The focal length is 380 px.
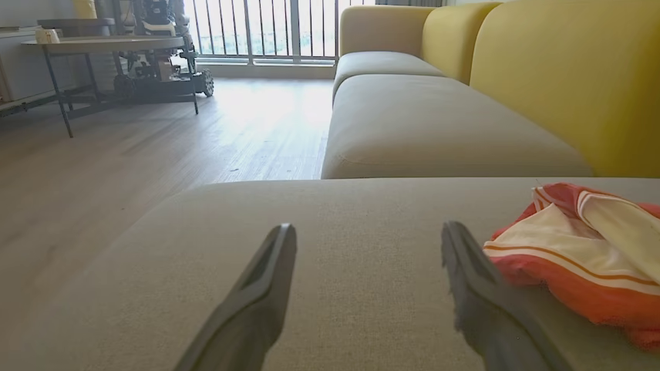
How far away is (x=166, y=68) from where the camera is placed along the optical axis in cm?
301.1

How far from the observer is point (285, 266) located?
3.61 inches

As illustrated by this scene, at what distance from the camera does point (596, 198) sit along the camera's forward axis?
29.5 centimetres

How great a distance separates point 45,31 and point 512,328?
258.2 centimetres

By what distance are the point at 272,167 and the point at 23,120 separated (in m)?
1.89

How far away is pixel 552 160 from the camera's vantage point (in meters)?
0.77

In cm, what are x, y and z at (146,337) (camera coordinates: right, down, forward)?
(-14.1, 11.8, 29.7)

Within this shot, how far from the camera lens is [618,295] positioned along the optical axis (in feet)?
0.81

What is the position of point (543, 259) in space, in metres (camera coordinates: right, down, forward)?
(0.165, 0.057, 0.274)

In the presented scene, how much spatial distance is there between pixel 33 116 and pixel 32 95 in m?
0.34

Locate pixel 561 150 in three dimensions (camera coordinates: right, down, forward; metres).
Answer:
(0.517, -0.081, 0.796)

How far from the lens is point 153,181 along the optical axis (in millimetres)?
1579

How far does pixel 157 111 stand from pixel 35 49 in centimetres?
71.0

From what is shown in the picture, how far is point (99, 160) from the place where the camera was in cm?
181.7

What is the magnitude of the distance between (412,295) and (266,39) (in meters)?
4.17

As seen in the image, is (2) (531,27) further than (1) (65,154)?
No

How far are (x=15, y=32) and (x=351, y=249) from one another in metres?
2.74

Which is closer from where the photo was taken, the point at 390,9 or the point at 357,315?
the point at 357,315

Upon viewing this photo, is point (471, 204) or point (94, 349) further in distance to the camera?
point (471, 204)

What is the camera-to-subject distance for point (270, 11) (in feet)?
13.07

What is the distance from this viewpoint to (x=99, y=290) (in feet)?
1.19

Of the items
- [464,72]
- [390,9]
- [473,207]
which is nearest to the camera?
[473,207]

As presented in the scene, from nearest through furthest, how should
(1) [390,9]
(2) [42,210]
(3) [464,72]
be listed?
(2) [42,210], (3) [464,72], (1) [390,9]
